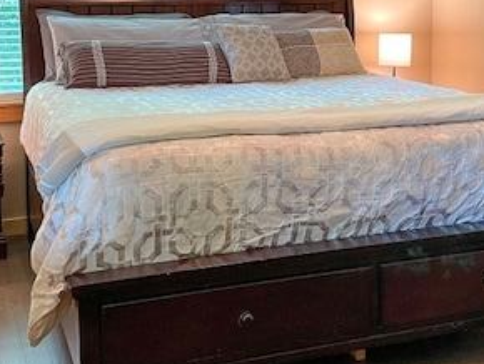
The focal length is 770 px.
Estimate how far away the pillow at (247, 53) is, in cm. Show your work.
Edge pixels: (214, 25), (291, 78)
True size: about 46.3 cm
Size in the image = sqrt((291 - 214)^2 + (78 - 25)^2) = 93 px
Distance from the camera = focal length * true size / size in the image = 770 * 46.3 / 93 = 383.3 cm
